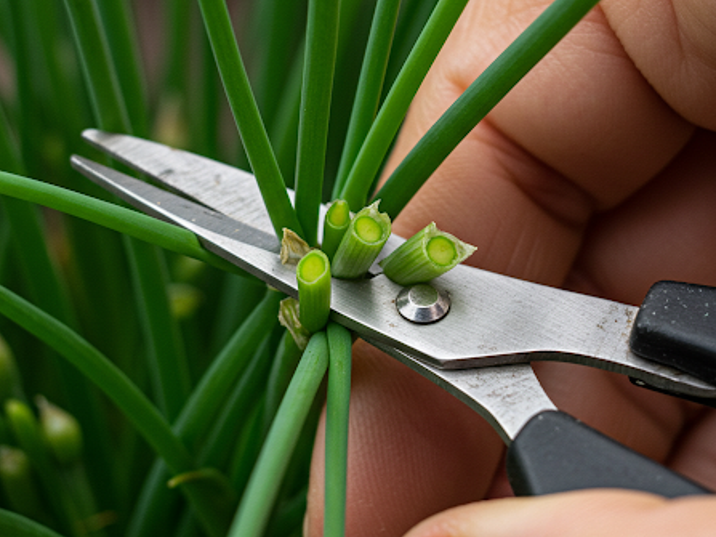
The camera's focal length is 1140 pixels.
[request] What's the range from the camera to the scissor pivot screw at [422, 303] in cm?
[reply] 13.9 cm from the camera.
